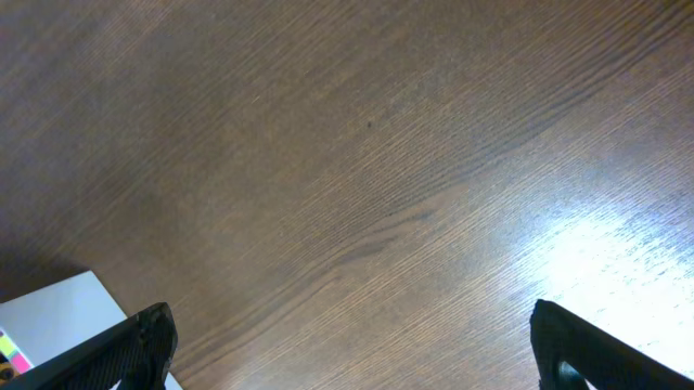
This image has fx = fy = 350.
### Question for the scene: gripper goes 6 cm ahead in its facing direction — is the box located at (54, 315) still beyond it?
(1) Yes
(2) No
1

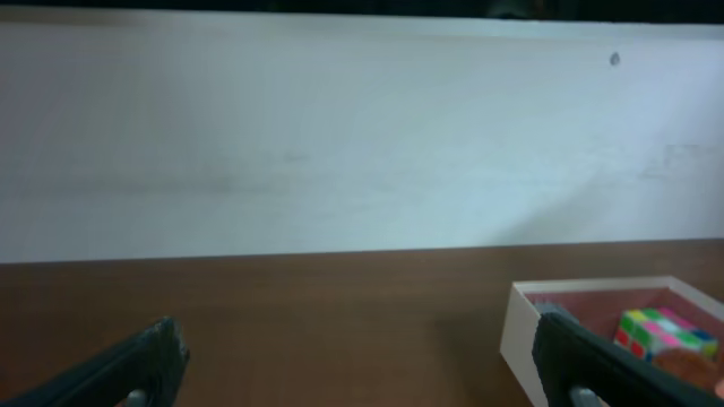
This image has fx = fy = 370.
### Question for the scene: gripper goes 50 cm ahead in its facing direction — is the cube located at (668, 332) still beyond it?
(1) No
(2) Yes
1

